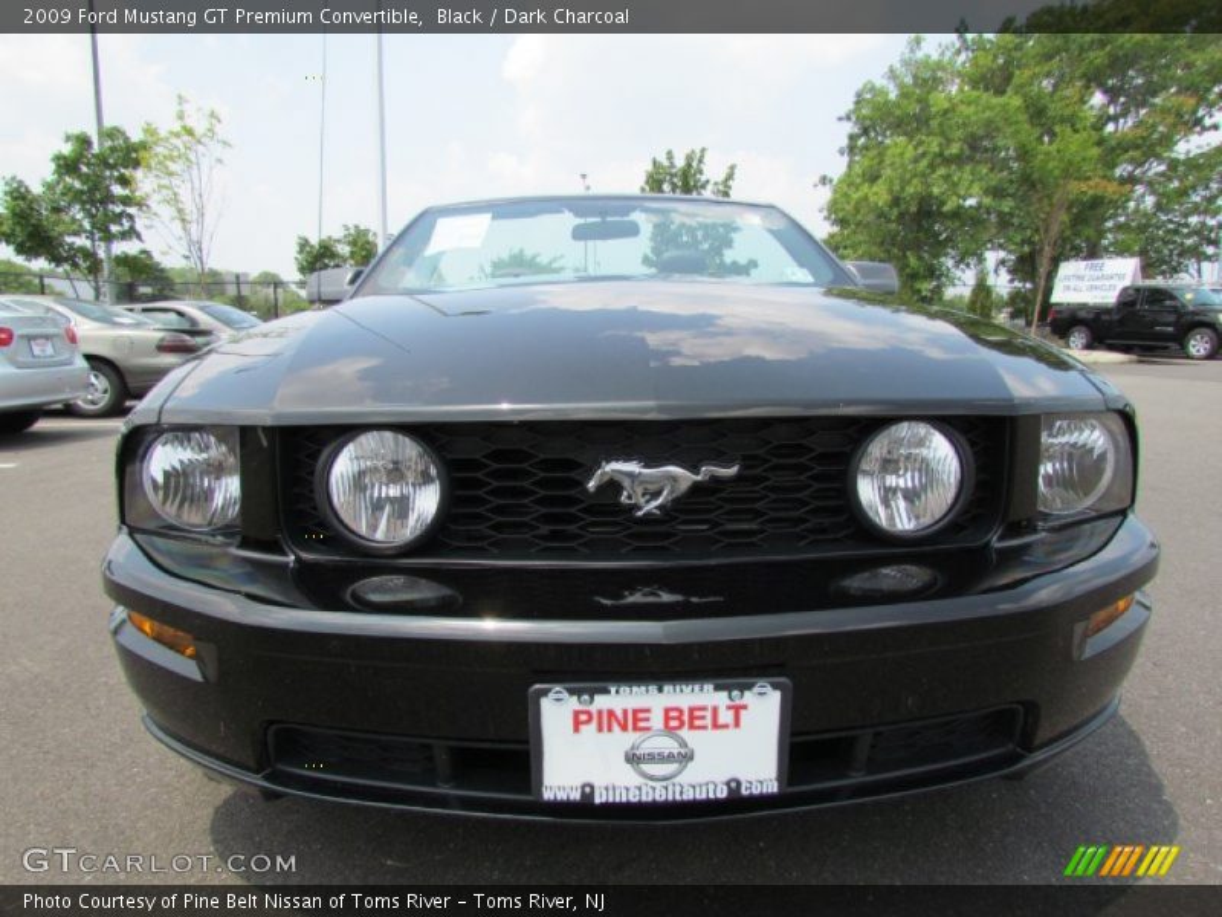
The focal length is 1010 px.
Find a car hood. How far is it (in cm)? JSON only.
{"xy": [628, 358], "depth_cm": 159.5}
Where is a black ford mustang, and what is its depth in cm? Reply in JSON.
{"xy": [623, 532], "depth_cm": 154.4}
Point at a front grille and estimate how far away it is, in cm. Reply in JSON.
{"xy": [512, 767], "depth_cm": 154.4}
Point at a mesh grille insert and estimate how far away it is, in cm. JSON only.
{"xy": [703, 521], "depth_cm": 156.7}
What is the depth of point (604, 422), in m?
1.515
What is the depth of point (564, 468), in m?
1.552
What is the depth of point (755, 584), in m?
1.535
